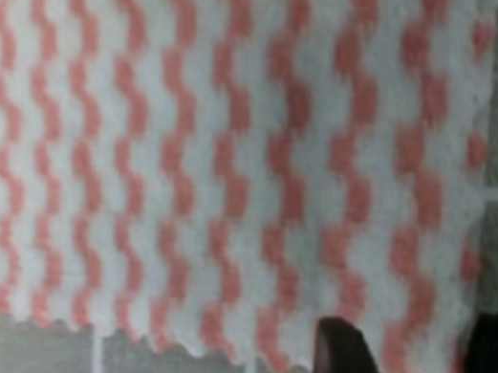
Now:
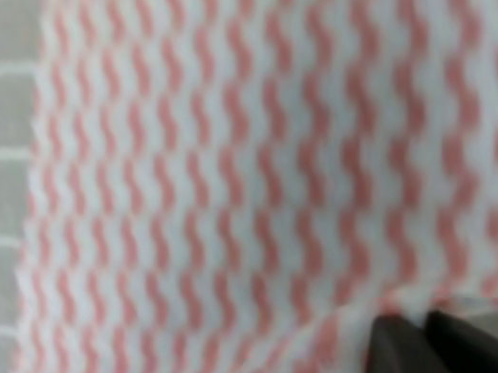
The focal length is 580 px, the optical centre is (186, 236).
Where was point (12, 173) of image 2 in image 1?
out of view
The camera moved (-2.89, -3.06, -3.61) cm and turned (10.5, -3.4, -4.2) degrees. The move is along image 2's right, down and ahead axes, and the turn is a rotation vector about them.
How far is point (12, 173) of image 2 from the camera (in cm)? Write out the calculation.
In image 1: out of view, so can't triangulate
Estimated depth: about 26.3 cm
